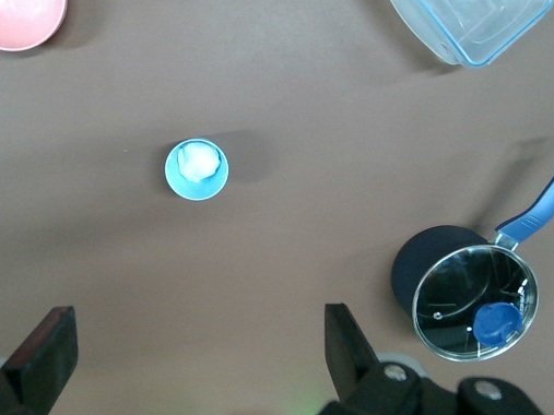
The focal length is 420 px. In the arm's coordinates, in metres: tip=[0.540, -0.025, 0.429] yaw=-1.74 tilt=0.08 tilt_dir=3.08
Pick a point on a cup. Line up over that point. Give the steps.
Cup: at (197, 169)
Going straight down, the gripper lands at: (216, 144)
Gap right in the picture ≈ -0.027 m
Gap up in the picture ≈ -0.039 m
Picture right, in the arm's axes = (cos(yaw), sin(yaw)) = (cos(-1.74), sin(-1.74)) = (-0.168, -0.986)
Picture up, in the arm's axes = (-sin(yaw), cos(yaw)) = (0.986, -0.168)
Move = gap right × picture right + gap up × picture up = -0.027 × (-0.168, -0.986) + (-0.039) × (0.986, -0.168) = (-0.034, 0.033) m
Goal = tip + move = (0.540, -0.025) + (-0.034, 0.033) = (0.506, 0.008) m
Distance to move = √((-0.034)² + 0.033²) = 0.047 m
Lined up to begin with (within 0.02 m)? 0.047 ≥ 0.02, so no
